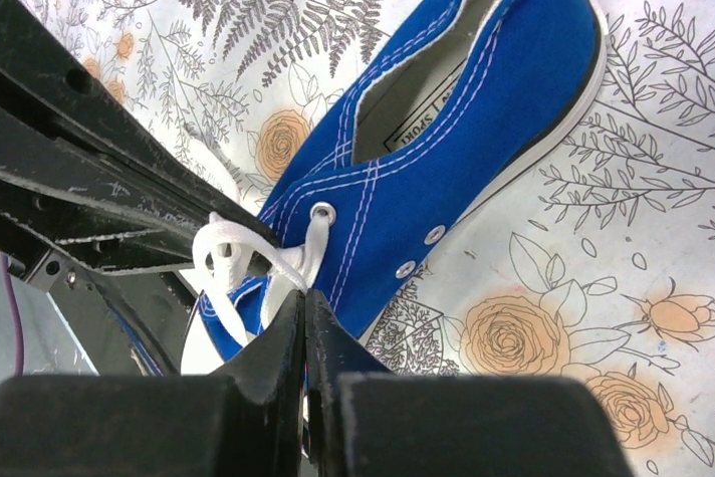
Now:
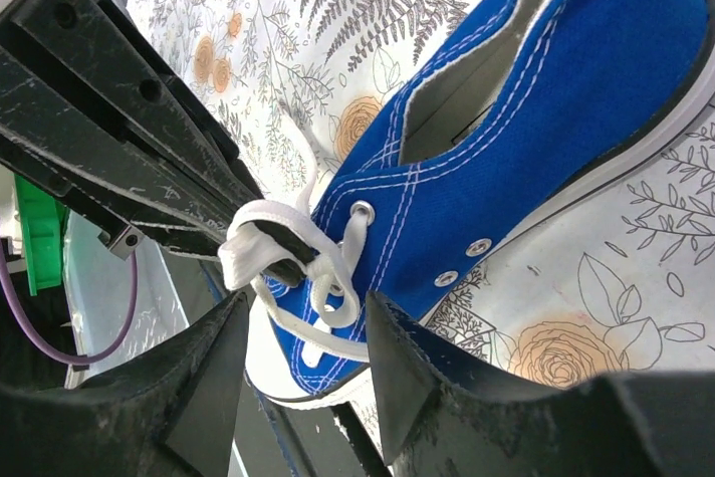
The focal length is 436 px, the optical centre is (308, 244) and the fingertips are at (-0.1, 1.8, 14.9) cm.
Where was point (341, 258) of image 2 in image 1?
[304, 261]
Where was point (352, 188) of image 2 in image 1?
[311, 190]
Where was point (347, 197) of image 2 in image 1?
[306, 200]
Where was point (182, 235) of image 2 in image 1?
[117, 251]
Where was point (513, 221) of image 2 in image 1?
[463, 207]
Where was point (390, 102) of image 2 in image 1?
[336, 106]
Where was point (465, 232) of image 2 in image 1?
[426, 220]
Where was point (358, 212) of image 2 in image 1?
[318, 213]
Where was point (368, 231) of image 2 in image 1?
[330, 231]
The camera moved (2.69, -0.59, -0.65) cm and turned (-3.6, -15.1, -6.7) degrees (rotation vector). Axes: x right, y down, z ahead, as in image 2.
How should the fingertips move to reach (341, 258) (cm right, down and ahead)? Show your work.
Match in image 1: (304, 261)
Lens distortion: small
Corrected for the turn = (304, 261) rotated by (3.6, 15.1, 6.7) degrees = (421, 240)
Shift in x = 421 - 341 = 80 px
Pixels from centre = 421 - 308 = 113 px
Depth = (focal length × move right - pixels from centre × move ahead) / shift = (436 × 2.69 - 113 × (-0.65)) / 80 = (1172.84 - (-73.45)) / 80 = 1246.29 / 80 = 15.6 cm
Right of the camera = (x - centre x) × depth / focal length = (341 - 308) × 15.6 / 436 = 1.2 cm
Down from the camera = (y - centre y) × depth / focal length = (258 - 244) × 15.6 / 436 = 0.5 cm
Offset = (right, down, depth) - fingertips = (1.2, 0.5, 15.6) - (-0.1, 1.8, 14.9) = (1.3, -1.3, 0.7) cm
Between the fingers? maybe
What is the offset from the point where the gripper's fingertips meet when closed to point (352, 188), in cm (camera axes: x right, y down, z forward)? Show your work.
Match in image 1: (311, 190)
Lens distortion: small
Corrected for the turn = (311, 190) rotated by (3.6, 15.1, 6.7) degrees = (438, 167)
Shift in x = 438 - 352 = 86 px
Pixels from centre = 438 - 308 = 130 px
Depth = (focal length × move right - pixels from centre × move ahead) / shift = (436 × 2.69 - 130 × (-0.65)) / 86 = (1172.84 - (-84.5)) / 86 = 1257.34 / 86 = 14.6 cm
Right of the camera = (x - centre x) × depth / focal length = (352 - 308) × 14.6 / 436 = 1.5 cm
Down from the camera = (y - centre y) × depth / focal length = (188 - 244) × 14.6 / 436 = -1.9 cm
Offset = (right, down, depth) - fingertips = (1.5, -1.9, 14.6) - (-0.1, 1.8, 14.9) = (1.6, -3.7, -0.3) cm
Between the fingers? no
